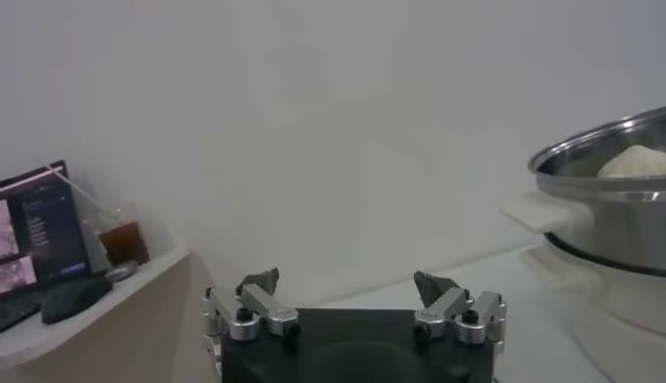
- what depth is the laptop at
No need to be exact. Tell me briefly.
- Roughly 71 centimetres.
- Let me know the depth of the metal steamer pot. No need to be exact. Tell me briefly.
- It's about 25 centimetres away.
